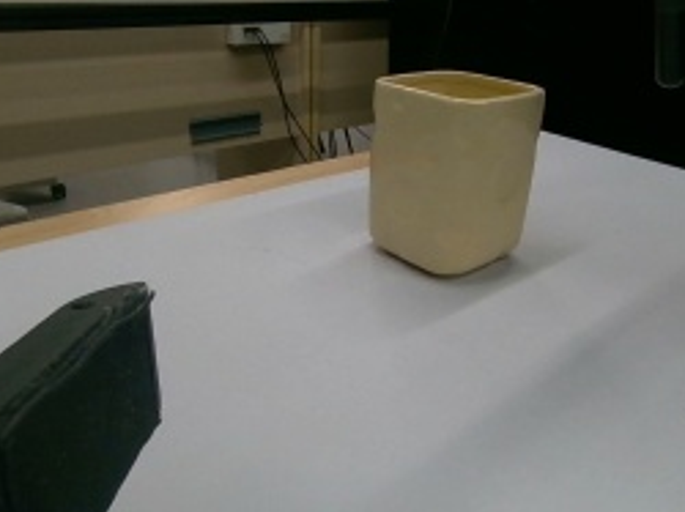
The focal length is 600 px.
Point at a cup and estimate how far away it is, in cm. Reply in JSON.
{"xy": [456, 119], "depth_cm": 31.8}
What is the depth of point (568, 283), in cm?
37.2
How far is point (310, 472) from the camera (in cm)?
22.6
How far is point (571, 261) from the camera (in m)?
0.399
